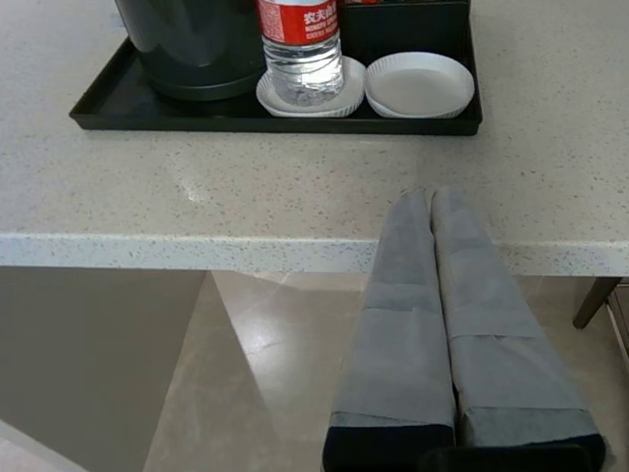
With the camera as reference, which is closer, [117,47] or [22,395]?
[117,47]

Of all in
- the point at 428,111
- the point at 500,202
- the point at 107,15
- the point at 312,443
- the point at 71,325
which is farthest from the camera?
the point at 312,443

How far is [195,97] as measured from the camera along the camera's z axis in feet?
1.552

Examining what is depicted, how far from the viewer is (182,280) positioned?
131.0 centimetres

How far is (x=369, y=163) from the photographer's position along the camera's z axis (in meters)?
0.407

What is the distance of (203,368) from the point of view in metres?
1.248

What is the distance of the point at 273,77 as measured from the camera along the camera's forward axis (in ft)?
1.460

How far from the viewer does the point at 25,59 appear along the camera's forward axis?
56.7 centimetres

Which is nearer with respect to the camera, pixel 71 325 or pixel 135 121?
pixel 135 121

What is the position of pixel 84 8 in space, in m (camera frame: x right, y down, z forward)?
(-0.268, -0.268, 0.632)

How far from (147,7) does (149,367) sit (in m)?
0.891

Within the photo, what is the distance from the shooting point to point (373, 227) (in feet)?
1.188

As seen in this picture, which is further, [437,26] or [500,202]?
[437,26]

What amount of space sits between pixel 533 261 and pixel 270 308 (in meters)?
1.033

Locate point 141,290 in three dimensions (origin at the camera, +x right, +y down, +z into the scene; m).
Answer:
(-0.358, 0.114, 1.116)

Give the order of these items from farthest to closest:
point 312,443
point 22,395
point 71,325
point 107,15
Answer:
point 312,443 > point 71,325 > point 22,395 > point 107,15

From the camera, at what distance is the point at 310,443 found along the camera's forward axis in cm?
109.6

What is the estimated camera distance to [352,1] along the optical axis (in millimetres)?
485

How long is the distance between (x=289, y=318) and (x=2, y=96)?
0.883m

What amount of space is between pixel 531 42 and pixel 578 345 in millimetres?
866

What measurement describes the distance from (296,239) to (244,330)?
3.216 feet

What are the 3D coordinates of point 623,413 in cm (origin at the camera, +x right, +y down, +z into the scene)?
(66.6, 38.4, 100.6)

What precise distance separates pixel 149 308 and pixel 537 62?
94.4cm
